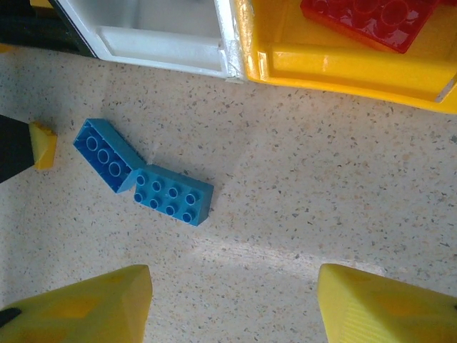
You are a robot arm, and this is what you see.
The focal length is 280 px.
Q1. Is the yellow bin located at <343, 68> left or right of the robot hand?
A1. right

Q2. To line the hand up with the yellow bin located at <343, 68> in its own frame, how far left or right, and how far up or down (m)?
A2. Go 0.059 metres right and 0.057 metres up.

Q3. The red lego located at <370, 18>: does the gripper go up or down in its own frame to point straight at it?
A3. It's up in the gripper's frame.

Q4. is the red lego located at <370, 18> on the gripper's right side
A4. Yes.

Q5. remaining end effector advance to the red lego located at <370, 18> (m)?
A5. 0.104 metres or so.

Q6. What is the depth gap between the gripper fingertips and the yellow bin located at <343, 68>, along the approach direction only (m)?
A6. 0.089 metres.

